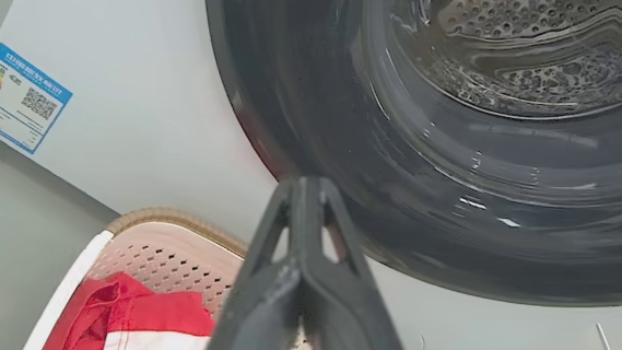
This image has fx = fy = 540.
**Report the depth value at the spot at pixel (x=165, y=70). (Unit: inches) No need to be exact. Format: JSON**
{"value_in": 17}

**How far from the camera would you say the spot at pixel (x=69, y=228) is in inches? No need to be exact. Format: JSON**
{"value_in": 22}

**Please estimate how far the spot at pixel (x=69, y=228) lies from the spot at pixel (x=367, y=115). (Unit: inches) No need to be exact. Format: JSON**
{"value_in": 14}

